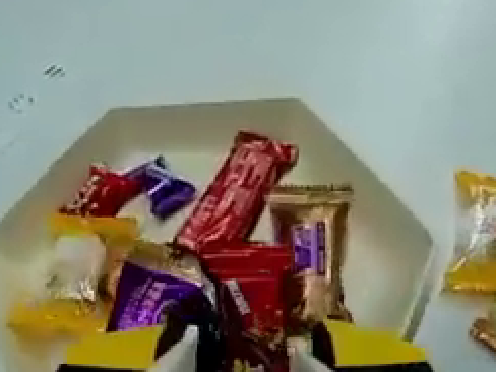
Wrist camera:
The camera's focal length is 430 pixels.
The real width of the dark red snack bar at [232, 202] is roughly 3 cm.
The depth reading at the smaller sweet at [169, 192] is 22 cm.
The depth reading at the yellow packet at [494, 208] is 19 cm.
